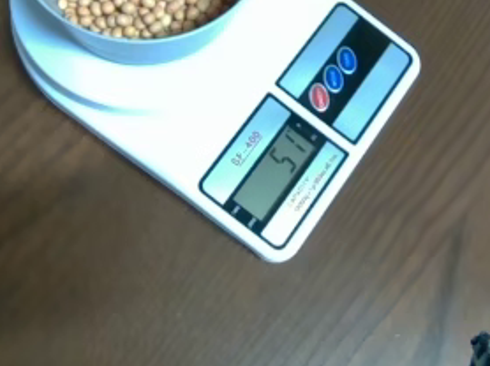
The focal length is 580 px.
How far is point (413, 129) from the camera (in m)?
0.34
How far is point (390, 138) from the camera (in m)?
0.33
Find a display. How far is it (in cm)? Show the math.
Pixel: (279, 168)
Edges: (248, 210), (302, 136)
Size in pixels = √((302 − 248)² + (210 − 136)²) = 92 px
Physical size ≈ 5.1 cm
Depth = focal length × physical size / size in pixels = 580 × 5.1 / 92 = 32.2 cm
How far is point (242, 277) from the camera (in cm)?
30.6
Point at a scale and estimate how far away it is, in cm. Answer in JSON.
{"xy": [249, 120], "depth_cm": 30.9}
